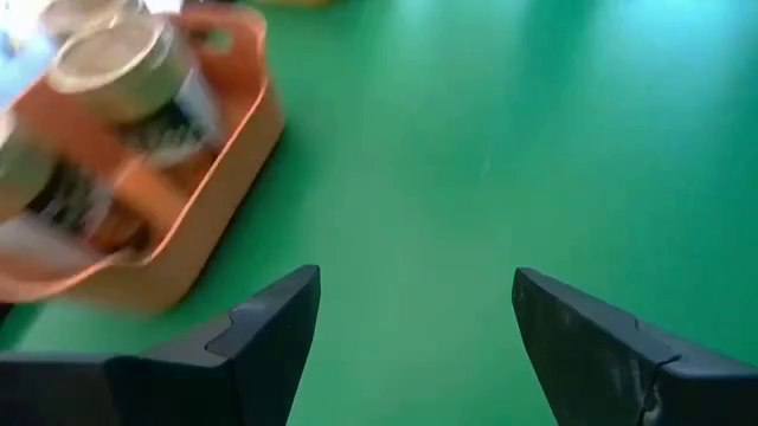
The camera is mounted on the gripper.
**Does the tan-lidded jar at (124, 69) appear somewhere other than left of the photo's centre?
A) no B) yes**
A

**To centre the tan-lidded jar in a zoomed-in view, which direction should the view window pan, left or right?
A) left B) right**
A

**Does a rightward nudge carry the orange bin at (143, 283) toward the centre or away from the centre of the image?
A) toward the centre B) away from the centre**
A

**The orange bin at (143, 283) would fall on which page of a book spread, left or right, if the image is printed mirrored?
A) right B) left**
A

